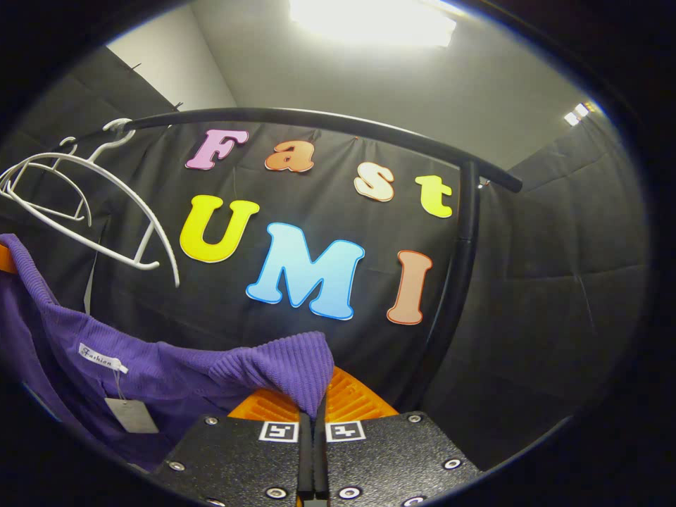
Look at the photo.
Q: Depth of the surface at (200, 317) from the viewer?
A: 0.651 m or so.
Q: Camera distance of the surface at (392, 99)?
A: I'd say 1.630 m.
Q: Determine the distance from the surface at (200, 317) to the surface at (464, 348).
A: Somewhere around 0.958 m.
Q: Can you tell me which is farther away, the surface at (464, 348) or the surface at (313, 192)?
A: I think the surface at (313, 192).
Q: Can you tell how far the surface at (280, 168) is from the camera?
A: Its depth is about 0.934 m.
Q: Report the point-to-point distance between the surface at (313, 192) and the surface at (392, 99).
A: Best guess: 1.684 m.
